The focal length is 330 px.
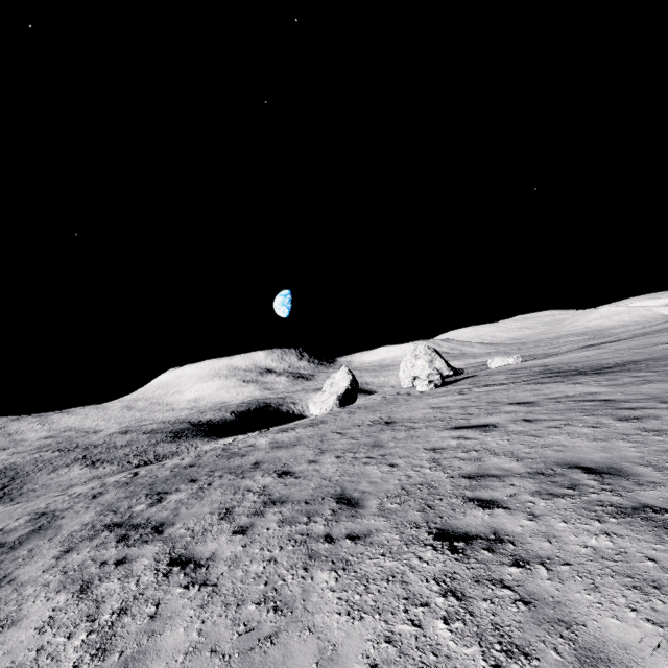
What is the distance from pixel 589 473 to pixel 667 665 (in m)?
3.39

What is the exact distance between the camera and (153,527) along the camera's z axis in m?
7.09

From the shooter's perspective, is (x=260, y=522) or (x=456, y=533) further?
(x=260, y=522)

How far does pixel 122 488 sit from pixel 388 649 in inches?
509

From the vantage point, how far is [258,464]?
11125mm

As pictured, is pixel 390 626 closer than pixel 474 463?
Yes

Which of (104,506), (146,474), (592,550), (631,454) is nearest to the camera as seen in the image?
(592,550)

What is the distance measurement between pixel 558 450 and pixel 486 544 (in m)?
3.49

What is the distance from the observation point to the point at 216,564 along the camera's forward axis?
4848 millimetres

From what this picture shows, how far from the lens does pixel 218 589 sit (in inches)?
166

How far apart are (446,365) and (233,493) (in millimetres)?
38484

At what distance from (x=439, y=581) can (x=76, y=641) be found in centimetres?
421

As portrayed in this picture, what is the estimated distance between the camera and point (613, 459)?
5.50 metres

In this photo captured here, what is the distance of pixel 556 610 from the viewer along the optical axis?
9.55 ft

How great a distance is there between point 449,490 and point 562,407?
6.10 meters

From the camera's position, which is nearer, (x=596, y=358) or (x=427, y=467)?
(x=427, y=467)

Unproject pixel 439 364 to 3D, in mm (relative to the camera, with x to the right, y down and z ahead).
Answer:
(13599, 3953, 42875)

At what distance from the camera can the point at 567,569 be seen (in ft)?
11.0

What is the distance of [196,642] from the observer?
340cm

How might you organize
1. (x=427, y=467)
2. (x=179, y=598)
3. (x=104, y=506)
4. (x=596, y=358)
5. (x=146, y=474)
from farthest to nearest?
(x=596, y=358) → (x=146, y=474) → (x=104, y=506) → (x=427, y=467) → (x=179, y=598)

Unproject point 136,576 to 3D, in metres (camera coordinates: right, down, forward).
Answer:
(-3.00, 3.68, 5.06)

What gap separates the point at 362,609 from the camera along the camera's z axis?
11.2 feet

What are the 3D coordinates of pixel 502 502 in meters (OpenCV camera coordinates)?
(2.47, 2.47, 4.90)
